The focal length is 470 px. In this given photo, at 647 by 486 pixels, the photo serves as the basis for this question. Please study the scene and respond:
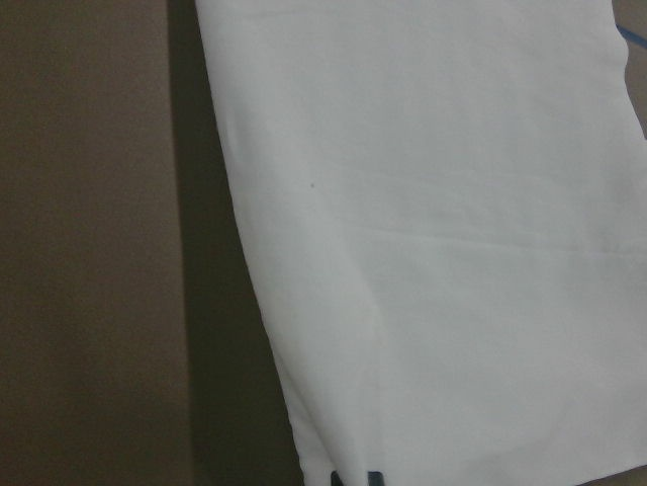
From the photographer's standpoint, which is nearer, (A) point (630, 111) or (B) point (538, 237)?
(B) point (538, 237)

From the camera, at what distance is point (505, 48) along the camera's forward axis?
0.932 ft

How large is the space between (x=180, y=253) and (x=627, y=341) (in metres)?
0.283

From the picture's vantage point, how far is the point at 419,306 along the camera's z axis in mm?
212

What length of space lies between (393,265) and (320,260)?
0.044 metres

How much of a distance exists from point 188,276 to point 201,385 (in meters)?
0.037

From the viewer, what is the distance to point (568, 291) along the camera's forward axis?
27.4cm

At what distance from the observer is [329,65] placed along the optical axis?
0.211 metres

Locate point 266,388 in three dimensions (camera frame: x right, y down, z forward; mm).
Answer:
(-21, 51, 168)

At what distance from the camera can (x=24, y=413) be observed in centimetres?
13.1

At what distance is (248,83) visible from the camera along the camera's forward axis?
0.604 ft

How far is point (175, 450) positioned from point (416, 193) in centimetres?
14.8

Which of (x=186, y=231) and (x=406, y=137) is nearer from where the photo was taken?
(x=186, y=231)

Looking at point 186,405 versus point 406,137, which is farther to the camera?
point 406,137

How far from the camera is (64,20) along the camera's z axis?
0.511 feet

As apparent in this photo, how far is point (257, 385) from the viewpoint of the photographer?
16.7 cm

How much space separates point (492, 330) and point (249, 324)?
0.423ft

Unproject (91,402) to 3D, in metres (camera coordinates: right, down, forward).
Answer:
(-0.069, 0.047, 0.140)

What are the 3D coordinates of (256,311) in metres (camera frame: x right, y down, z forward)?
(-0.025, 0.024, 0.172)

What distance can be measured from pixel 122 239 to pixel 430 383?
5.49 inches

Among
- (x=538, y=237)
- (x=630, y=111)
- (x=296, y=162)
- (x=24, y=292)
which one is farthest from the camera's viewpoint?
(x=630, y=111)

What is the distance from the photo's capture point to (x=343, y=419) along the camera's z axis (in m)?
0.157

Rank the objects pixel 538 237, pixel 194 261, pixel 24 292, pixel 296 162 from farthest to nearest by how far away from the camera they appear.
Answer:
pixel 538 237 > pixel 296 162 > pixel 194 261 > pixel 24 292
